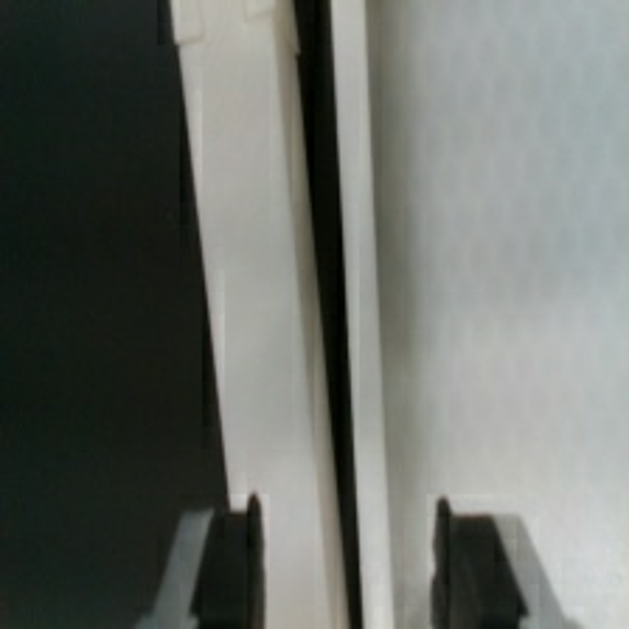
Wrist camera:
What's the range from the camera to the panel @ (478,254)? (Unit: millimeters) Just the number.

116

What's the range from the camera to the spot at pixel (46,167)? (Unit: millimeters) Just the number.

132

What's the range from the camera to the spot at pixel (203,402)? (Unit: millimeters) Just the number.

130

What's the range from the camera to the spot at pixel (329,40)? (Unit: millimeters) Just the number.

116

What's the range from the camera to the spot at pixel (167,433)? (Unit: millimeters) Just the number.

133

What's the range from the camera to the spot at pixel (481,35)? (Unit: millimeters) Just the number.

111

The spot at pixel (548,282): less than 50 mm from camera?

No

